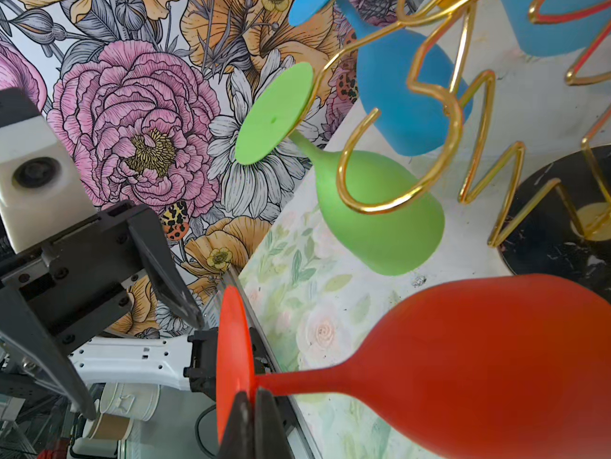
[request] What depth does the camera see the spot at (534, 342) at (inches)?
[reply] 5.7 inches
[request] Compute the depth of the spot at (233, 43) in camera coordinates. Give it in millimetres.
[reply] 601 millimetres
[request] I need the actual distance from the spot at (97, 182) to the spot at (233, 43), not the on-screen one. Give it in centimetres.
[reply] 37.3 centimetres
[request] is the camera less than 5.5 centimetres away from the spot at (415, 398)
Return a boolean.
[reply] false
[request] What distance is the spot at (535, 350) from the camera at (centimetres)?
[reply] 14.4 centimetres
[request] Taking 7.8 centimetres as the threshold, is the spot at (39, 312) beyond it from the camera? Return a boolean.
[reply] true
